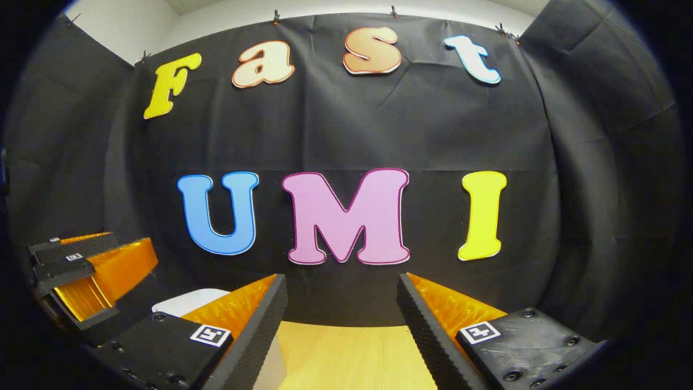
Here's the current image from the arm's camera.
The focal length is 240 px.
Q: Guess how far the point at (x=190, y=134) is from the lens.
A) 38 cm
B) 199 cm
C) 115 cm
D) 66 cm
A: D
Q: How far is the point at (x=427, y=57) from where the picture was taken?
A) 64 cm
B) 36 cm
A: A
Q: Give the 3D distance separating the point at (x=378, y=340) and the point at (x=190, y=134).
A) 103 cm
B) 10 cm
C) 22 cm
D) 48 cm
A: A
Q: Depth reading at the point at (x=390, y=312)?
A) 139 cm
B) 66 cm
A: B
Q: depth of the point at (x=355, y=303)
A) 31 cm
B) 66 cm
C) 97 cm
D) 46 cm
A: B
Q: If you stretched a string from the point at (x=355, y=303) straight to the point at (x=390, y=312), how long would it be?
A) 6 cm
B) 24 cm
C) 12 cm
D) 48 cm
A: C
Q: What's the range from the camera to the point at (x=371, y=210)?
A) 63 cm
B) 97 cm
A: A
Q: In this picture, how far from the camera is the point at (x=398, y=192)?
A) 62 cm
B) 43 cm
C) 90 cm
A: A
